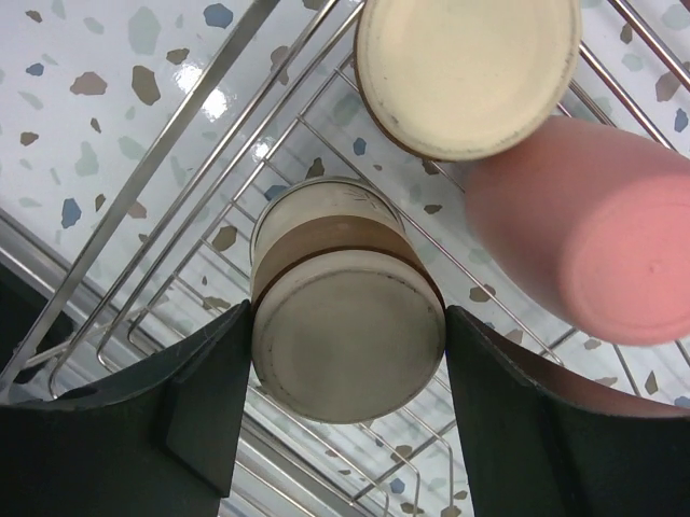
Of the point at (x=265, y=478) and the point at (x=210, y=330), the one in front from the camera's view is the point at (x=210, y=330).
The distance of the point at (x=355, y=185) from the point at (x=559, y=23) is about 11 centimetres.
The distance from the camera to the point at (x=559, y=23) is 12 centimetres.
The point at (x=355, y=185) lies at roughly 20 centimetres from the camera.
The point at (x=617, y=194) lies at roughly 11 centimetres from the camera.
